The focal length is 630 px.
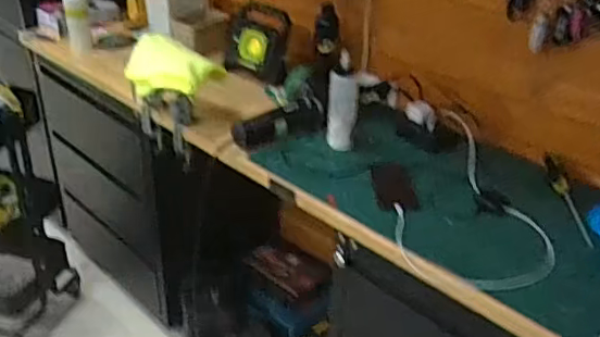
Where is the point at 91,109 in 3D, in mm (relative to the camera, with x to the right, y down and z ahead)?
(-670, -190, 2036)

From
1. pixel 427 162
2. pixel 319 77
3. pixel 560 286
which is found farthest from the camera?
pixel 319 77

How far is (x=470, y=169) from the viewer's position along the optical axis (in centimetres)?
134.0

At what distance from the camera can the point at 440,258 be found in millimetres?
1126

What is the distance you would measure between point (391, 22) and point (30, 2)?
1189 millimetres

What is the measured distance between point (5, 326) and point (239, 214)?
87.8cm

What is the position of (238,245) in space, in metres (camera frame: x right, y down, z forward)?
(-0.182, 0.228, 1.870)

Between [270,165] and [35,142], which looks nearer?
[270,165]

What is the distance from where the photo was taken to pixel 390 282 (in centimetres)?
119.1

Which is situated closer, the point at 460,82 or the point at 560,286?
the point at 560,286

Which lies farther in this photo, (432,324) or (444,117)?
(444,117)

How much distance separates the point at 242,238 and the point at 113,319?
0.633 m

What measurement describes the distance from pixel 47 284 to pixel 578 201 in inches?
61.82

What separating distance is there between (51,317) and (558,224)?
1.574 m

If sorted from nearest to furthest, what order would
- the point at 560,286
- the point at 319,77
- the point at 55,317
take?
the point at 560,286 < the point at 319,77 < the point at 55,317

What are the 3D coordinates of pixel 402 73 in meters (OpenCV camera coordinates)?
(0.257, -0.238, 1.609)

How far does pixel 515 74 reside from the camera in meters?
1.388

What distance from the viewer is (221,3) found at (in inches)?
78.72

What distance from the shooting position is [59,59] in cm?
197.8

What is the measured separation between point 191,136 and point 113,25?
81.0 cm

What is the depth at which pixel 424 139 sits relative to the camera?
1415mm

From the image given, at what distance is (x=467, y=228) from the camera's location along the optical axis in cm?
119.0

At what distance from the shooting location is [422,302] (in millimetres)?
1152
